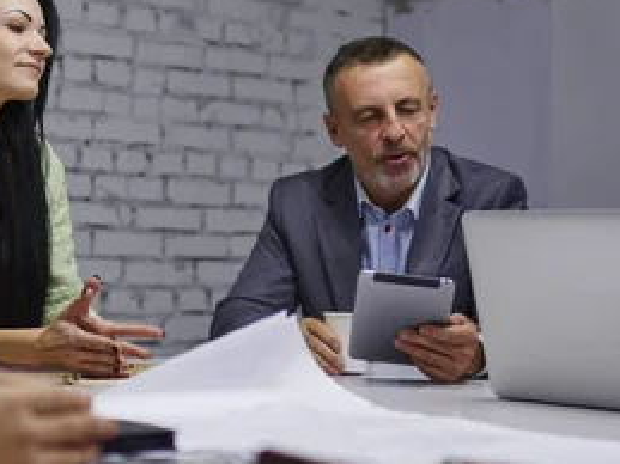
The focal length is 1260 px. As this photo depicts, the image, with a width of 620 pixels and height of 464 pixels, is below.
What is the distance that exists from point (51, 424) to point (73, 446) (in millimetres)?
28

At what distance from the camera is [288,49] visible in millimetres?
4666

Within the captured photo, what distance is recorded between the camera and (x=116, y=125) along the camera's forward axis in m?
4.11

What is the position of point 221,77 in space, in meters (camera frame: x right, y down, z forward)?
(-0.31, -0.55, 4.44)

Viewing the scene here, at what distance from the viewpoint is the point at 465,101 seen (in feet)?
15.5

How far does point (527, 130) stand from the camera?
15.0 ft

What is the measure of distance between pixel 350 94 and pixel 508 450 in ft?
5.38

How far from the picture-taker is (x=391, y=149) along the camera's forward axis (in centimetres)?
267

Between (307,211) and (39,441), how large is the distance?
185 cm

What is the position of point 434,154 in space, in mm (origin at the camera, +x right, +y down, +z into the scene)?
(272, -173, 2821)

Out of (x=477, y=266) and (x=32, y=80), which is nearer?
(x=477, y=266)

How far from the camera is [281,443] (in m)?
1.12

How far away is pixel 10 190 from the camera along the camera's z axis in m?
2.52

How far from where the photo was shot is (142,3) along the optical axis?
4193 mm

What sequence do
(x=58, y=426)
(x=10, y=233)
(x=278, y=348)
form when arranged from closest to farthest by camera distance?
(x=58, y=426) → (x=278, y=348) → (x=10, y=233)

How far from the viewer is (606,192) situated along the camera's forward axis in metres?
4.35

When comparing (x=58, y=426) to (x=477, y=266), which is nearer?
(x=58, y=426)

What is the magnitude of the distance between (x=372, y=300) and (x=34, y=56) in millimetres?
1072

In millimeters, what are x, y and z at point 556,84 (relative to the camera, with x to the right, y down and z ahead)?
(854, -517, 4508)

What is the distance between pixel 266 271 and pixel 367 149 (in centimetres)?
34

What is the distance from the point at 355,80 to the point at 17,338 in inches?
43.0

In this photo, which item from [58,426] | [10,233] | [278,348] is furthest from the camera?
[10,233]

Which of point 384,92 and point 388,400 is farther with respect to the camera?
point 384,92
